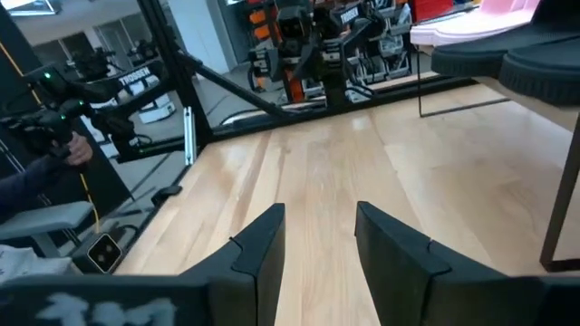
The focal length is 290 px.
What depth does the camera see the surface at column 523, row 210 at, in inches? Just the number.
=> 13
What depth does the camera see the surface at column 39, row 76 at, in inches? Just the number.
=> 24
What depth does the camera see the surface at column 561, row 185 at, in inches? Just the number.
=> 9
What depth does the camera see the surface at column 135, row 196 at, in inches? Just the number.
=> 98
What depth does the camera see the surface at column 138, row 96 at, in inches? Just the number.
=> 29
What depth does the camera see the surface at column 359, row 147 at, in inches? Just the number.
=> 21
